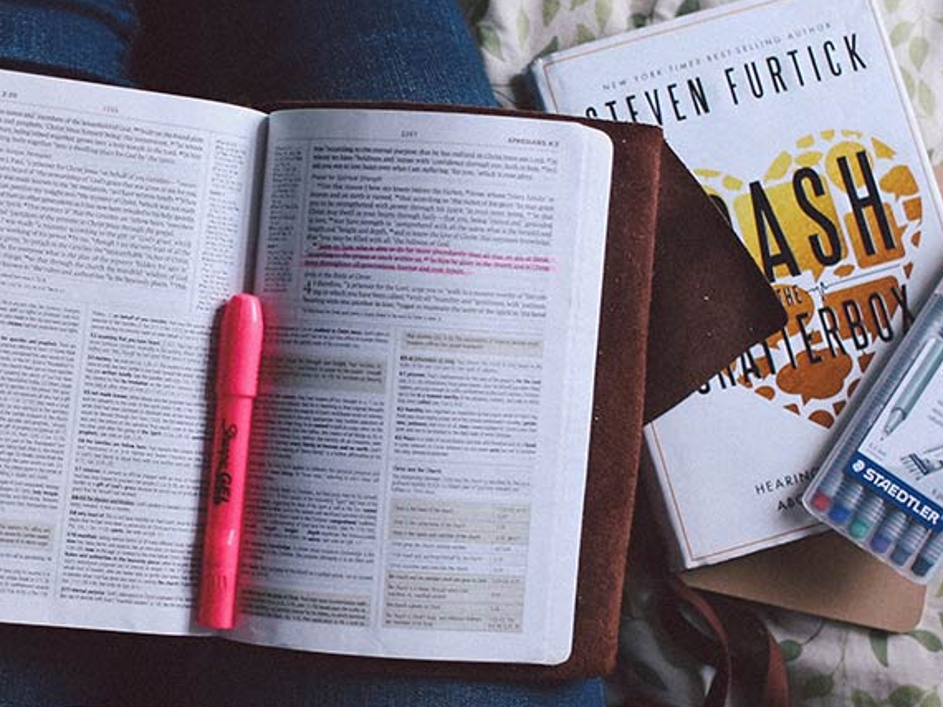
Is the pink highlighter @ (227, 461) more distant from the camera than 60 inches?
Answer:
nope
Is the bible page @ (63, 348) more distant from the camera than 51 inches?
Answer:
nope
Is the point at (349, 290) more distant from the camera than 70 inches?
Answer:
nope
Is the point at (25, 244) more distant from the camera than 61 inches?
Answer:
nope
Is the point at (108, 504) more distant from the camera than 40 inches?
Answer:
nope
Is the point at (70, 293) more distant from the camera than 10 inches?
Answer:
yep
